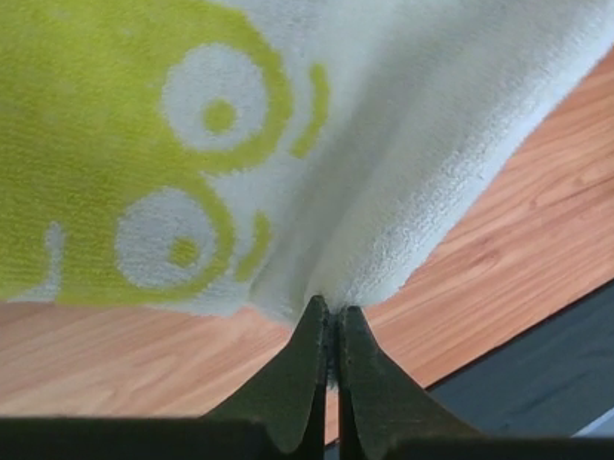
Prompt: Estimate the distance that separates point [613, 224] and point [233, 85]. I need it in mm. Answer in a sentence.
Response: Measured in 3D, the distance from point [613, 224] to point [233, 85] is 199 mm.

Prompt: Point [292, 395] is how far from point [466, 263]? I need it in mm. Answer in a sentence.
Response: The Euclidean distance from point [466, 263] to point [292, 395] measures 150 mm.

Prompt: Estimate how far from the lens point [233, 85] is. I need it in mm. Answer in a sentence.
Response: The camera is separated from point [233, 85] by 142 mm.

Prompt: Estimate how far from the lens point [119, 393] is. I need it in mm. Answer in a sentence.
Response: From the viewpoint of this photo, point [119, 393] is 173 mm away.

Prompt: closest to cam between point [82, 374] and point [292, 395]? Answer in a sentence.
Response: Looking at point [82, 374] and point [292, 395], the camera sits closer to point [292, 395].

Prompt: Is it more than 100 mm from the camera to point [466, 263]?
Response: yep

